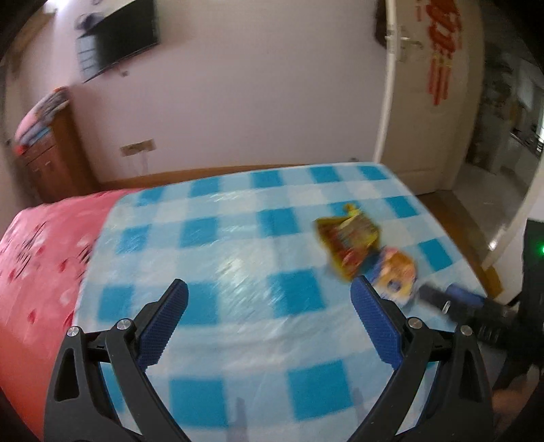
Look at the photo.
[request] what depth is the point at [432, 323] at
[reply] 17 cm
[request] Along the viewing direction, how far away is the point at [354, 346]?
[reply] 17 cm
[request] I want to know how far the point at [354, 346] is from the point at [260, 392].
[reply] 10 cm
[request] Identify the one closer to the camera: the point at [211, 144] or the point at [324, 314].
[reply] the point at [324, 314]
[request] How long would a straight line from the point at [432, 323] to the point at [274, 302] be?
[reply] 20 cm
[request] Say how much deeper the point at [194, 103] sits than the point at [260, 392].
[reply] 100 cm
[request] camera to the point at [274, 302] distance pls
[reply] 21 cm
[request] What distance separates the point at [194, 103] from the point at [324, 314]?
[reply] 138 cm
